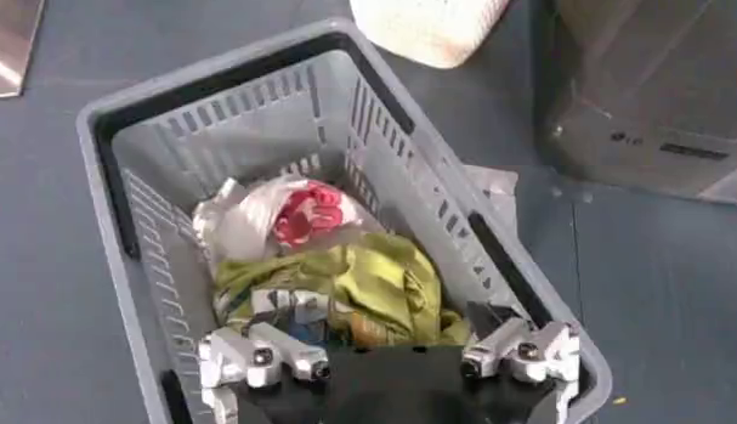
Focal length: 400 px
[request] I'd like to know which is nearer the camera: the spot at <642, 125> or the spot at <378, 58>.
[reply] The spot at <378, 58>.
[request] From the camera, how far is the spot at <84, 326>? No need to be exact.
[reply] 49 cm.
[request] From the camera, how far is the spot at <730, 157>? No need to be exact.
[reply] 52 cm.
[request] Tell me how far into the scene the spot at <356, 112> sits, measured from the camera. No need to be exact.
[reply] 48 cm.
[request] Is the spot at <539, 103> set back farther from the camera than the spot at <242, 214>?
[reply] Yep.
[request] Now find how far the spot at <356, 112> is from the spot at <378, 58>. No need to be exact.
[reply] 8 cm.
